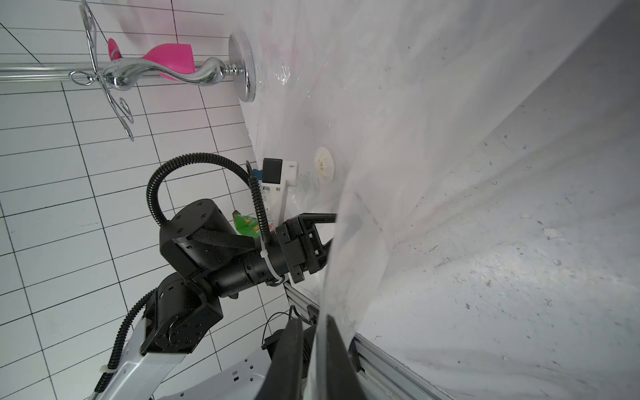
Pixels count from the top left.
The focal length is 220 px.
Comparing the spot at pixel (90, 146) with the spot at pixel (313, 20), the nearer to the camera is the spot at pixel (313, 20).
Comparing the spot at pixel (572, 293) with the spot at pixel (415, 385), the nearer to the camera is the spot at pixel (572, 293).
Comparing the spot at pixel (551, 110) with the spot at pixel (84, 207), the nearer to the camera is the spot at pixel (551, 110).
